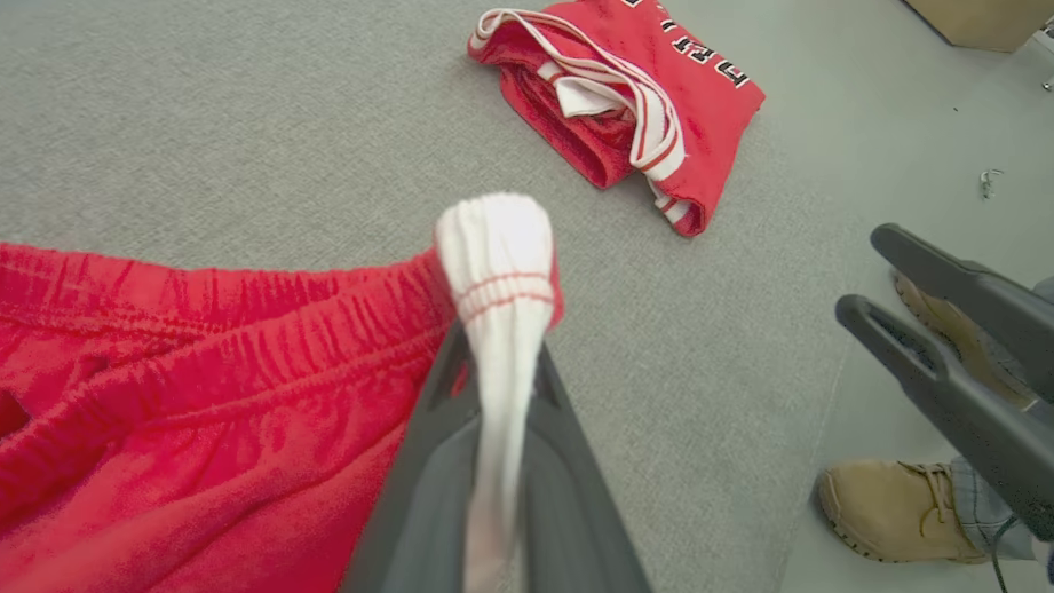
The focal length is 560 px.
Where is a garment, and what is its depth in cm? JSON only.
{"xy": [632, 95], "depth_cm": 30.3}
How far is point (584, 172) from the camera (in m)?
0.314
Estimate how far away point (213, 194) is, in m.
0.239
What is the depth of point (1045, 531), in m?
0.137
